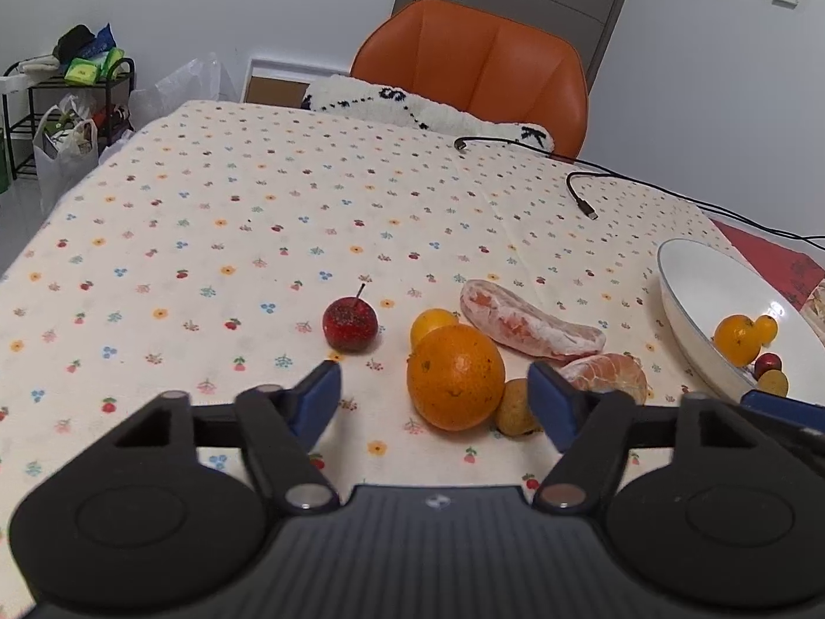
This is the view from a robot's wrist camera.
Query: To help someone find the red fruit seen at x=351, y=324, should I tell them to look right of the brown fruit seen at x=514, y=414 in the image?
Result: No
Query: For someone opposite the camera, to bring the brown fruit seen at x=514, y=414 closer to the red fruit seen at x=351, y=324, should I say move it to your right or left?
Result: Right
